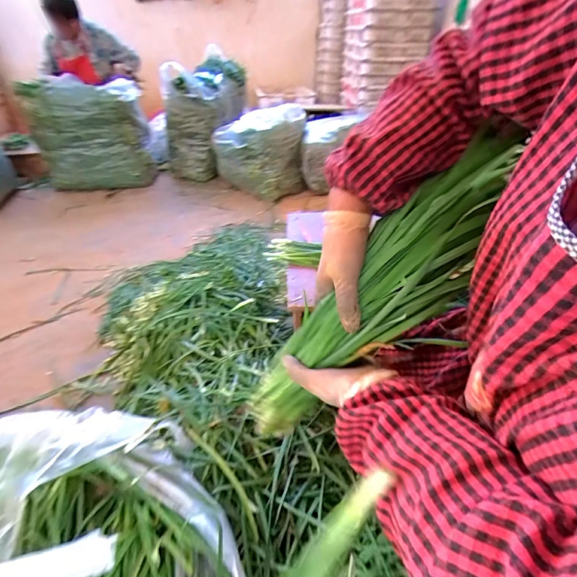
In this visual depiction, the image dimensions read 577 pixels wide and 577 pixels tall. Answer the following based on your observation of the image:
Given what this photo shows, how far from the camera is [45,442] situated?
480 millimetres

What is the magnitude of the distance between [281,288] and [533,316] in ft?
3.465

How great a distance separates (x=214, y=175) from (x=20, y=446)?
1809 millimetres

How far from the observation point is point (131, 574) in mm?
431

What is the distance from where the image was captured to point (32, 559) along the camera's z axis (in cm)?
36.9

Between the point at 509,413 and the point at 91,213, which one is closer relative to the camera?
the point at 509,413

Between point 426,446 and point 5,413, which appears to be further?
point 5,413

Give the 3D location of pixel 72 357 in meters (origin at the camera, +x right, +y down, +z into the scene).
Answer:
(-0.585, 0.187, 0.970)

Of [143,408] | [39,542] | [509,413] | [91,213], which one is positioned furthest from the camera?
[91,213]

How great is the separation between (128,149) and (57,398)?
4.749 ft

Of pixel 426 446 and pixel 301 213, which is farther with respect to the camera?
pixel 301 213

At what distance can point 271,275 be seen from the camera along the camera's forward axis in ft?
4.146

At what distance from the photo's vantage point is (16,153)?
6.443 feet

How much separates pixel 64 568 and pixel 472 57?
0.629 meters

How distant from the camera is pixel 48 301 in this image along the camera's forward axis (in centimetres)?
116.6

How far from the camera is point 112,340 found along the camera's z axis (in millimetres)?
1005

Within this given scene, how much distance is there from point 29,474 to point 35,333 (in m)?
0.755

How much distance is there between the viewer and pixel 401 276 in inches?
14.15

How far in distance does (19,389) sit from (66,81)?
4.843 ft

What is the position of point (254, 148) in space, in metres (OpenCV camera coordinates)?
(-0.159, -0.659, 1.682)

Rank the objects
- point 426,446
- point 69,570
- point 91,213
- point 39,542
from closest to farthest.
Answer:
point 426,446 < point 69,570 < point 39,542 < point 91,213

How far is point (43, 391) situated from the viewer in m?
0.900

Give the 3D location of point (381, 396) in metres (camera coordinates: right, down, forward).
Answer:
(0.085, 0.099, 0.328)
